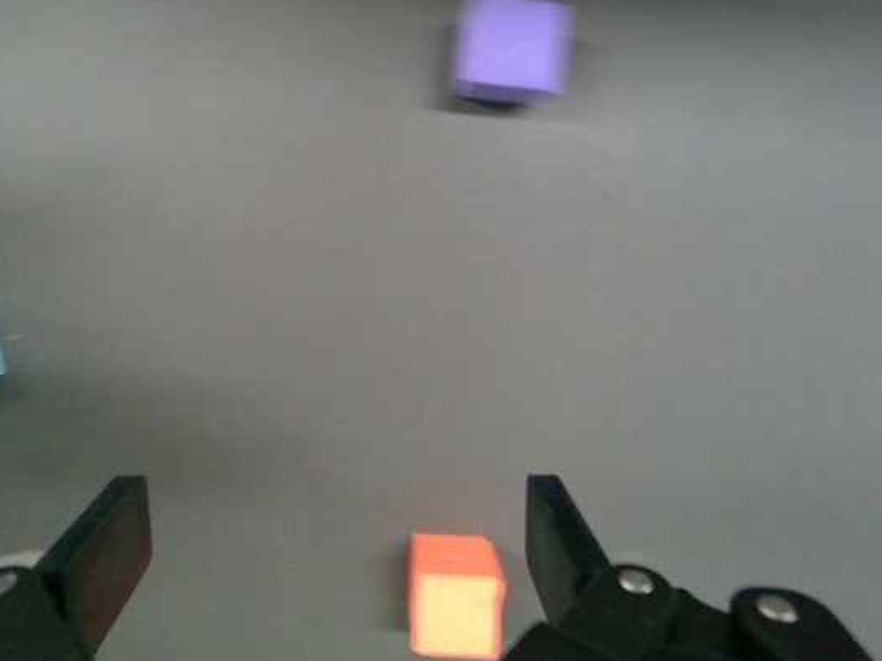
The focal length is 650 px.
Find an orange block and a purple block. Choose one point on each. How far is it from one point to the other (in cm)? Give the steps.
Orange block: pixel (458, 595), depth ~ 47.7 cm
Purple block: pixel (511, 47), depth ~ 43.3 cm
Difference across the image ~ 39.4 cm
Depth difference = 47.7 - 43.3 = 4.4 cm
Distance = sqrt(difference across the image**2 + depth difference**2) = sqrt(39.4**2 + 4.4**2) = 39.6 cm
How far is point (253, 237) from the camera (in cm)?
51.1
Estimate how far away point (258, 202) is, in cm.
50.9
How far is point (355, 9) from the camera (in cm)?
49.4
